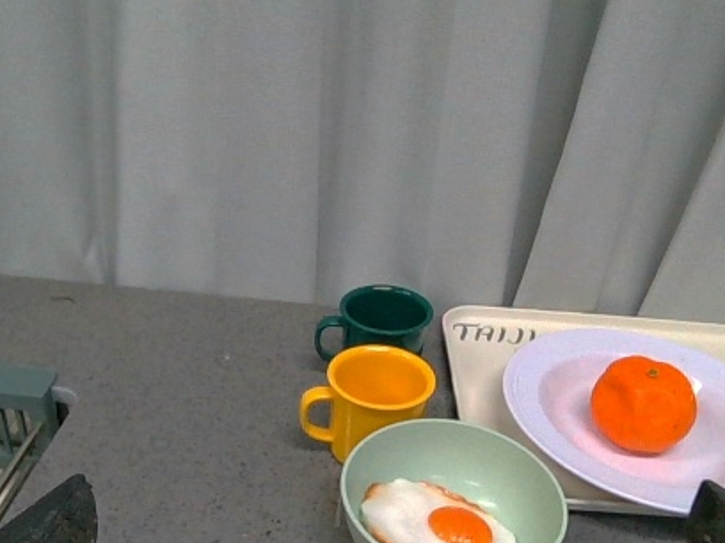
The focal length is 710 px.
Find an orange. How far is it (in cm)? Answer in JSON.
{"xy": [644, 401], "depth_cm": 51.4}
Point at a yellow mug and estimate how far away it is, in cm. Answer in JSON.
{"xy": [382, 387], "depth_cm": 53.3}
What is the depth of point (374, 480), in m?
0.458
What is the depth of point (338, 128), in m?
0.636
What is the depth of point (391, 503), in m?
0.458
